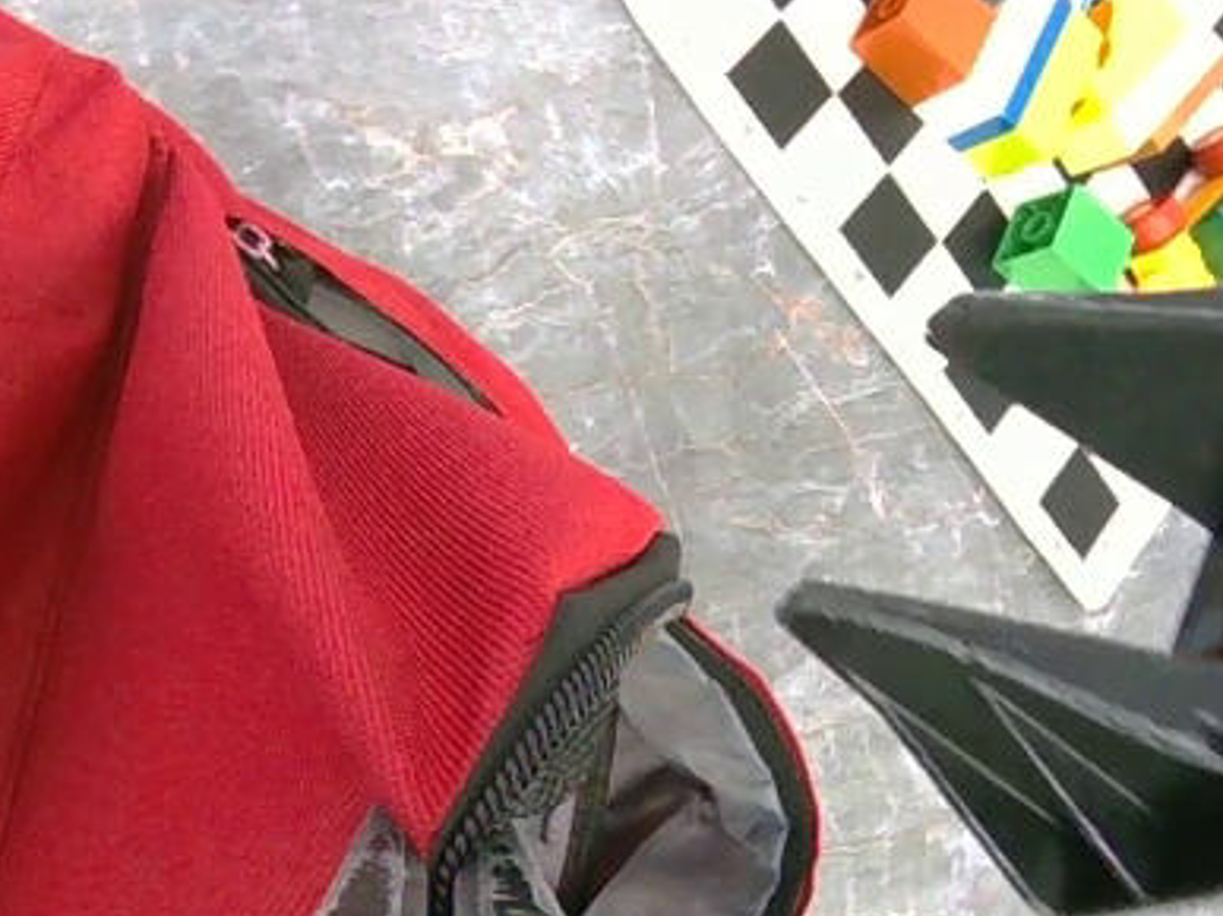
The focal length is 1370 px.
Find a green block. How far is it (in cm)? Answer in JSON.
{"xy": [1069, 241], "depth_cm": 54.4}
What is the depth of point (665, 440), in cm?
50.4
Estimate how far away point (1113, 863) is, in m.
0.242
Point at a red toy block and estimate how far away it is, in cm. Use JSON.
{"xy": [921, 36], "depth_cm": 51.2}
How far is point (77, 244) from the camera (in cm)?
29.3
